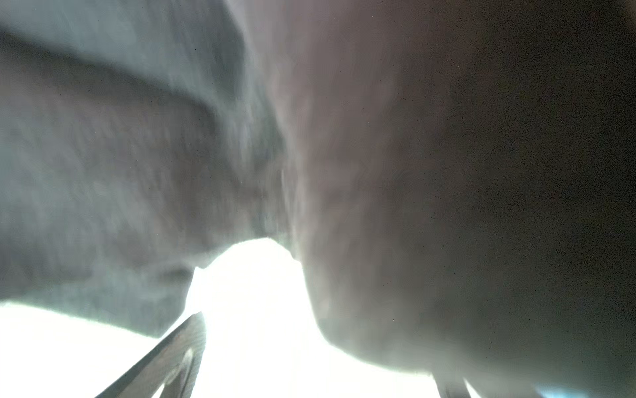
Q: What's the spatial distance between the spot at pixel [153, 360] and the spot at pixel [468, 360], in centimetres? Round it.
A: Somewhere around 9 centimetres.
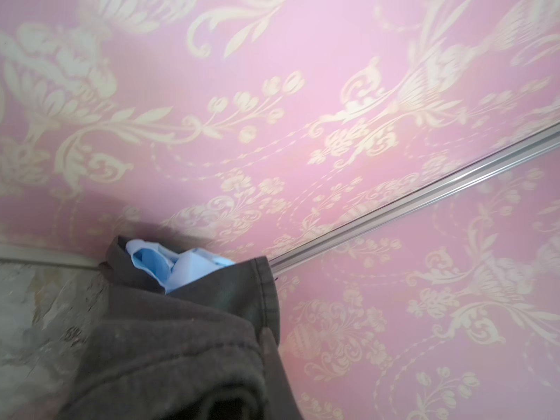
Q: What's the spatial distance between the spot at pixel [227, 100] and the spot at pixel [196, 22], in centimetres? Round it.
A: Somewhere around 7 centimetres.
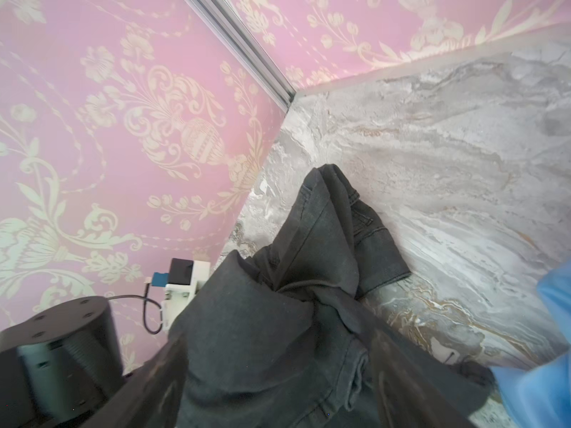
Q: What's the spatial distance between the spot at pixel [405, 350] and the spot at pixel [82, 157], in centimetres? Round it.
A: Somewhere around 49 centimetres.
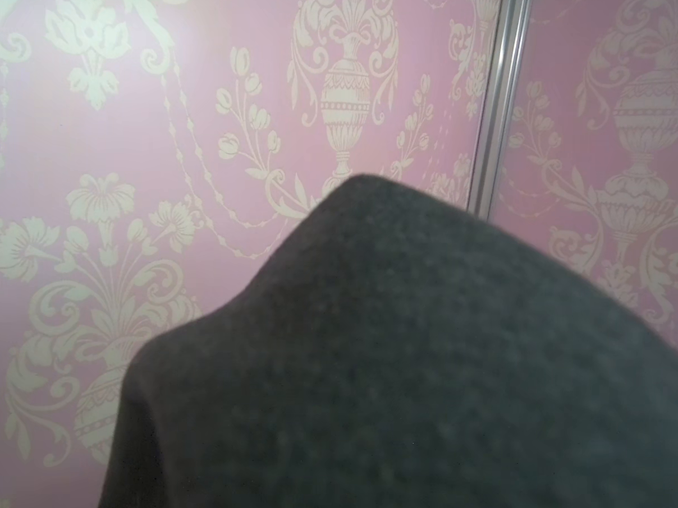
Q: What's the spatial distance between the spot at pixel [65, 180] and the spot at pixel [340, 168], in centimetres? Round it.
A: Somewhere around 30 centimetres.
